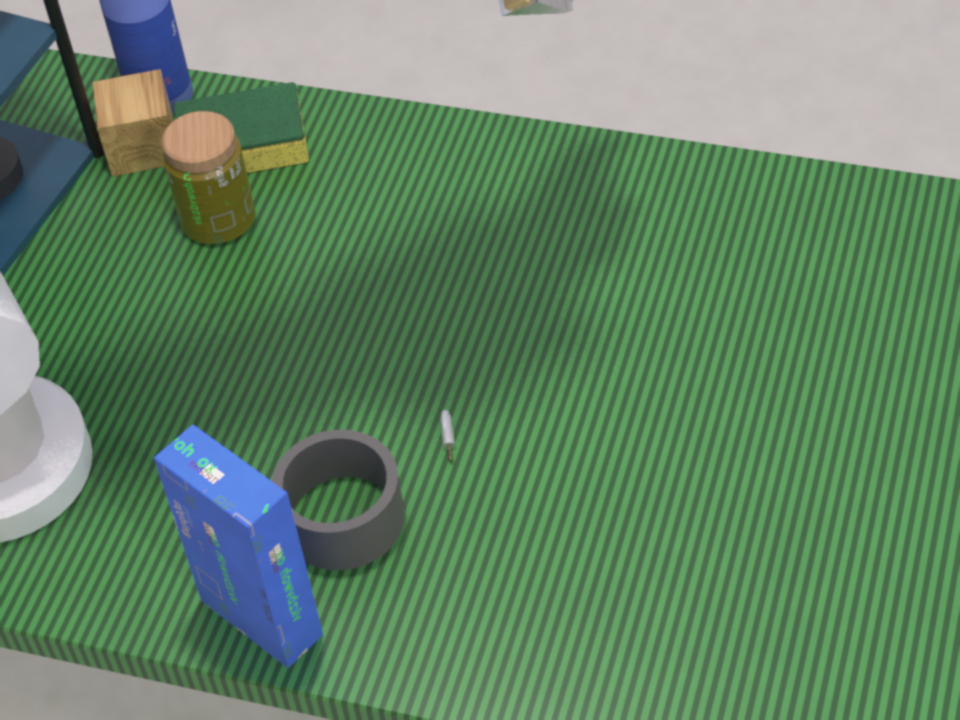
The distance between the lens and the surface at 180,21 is 308cm.
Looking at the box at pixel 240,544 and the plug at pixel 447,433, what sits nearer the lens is the box.
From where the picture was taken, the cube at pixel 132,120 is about 175cm away.
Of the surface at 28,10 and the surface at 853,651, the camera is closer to the surface at 853,651.
